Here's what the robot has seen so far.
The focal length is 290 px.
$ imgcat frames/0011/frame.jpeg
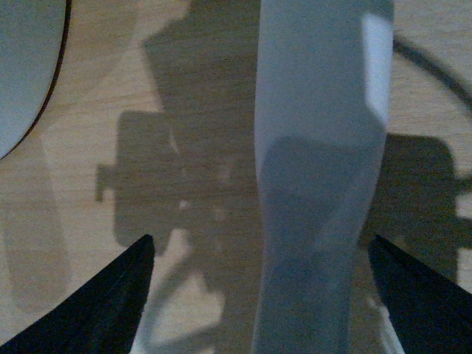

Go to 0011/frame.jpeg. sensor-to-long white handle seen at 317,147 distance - 79 millimeters.
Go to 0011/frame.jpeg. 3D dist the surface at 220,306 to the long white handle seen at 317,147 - 90 millimeters.
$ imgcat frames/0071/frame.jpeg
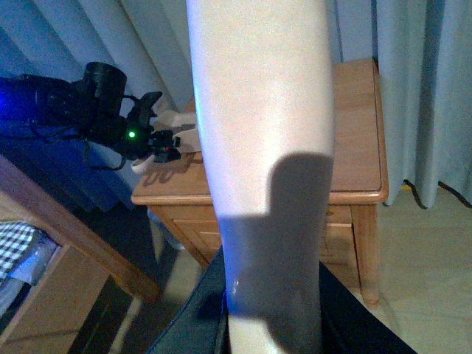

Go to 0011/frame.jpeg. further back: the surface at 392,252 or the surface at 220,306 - The surface at 220,306.
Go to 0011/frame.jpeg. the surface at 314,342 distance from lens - 79 millimeters.
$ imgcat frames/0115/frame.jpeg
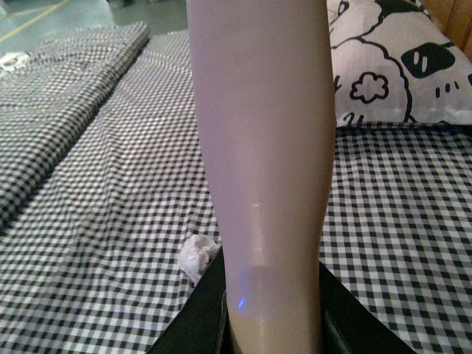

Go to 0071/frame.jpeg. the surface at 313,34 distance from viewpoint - 69 millimeters.
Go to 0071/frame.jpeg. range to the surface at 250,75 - 68 millimeters.
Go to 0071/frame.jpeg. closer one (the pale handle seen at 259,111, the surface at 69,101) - The pale handle seen at 259,111.
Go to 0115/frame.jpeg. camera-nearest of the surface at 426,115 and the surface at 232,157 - The surface at 232,157.
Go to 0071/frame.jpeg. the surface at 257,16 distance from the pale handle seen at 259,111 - 22 millimeters.
